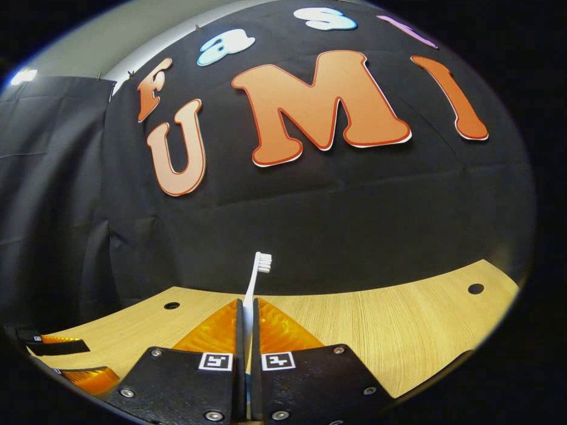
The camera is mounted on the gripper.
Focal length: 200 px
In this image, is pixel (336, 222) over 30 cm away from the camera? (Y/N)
Y
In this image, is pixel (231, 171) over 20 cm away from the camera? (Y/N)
Y
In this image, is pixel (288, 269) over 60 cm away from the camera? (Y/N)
N
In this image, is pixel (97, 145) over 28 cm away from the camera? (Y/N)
Y
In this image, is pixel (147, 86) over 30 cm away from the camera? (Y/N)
Y
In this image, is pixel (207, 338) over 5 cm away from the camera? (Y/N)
Y
